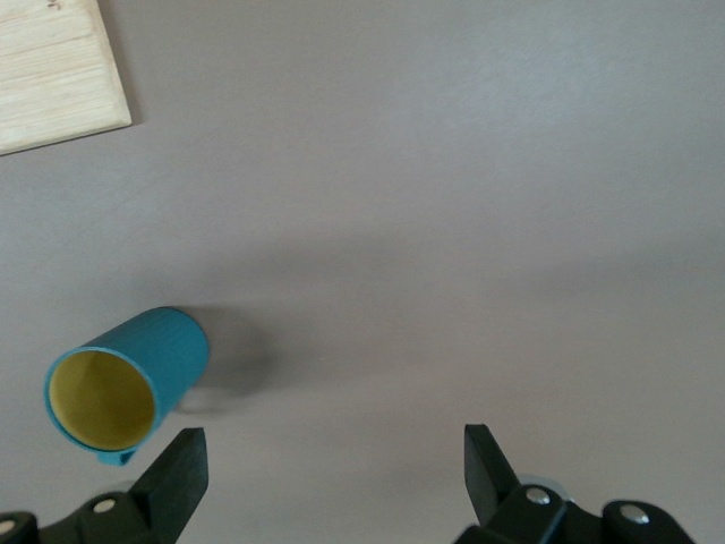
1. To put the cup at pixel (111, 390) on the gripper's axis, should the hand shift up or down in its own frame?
Down.
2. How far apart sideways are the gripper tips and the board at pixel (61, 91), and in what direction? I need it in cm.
22 cm left.
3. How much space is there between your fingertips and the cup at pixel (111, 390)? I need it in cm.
27 cm.
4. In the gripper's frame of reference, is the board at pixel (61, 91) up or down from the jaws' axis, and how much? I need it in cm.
18 cm up.
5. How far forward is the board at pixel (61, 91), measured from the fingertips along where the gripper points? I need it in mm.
194 mm.
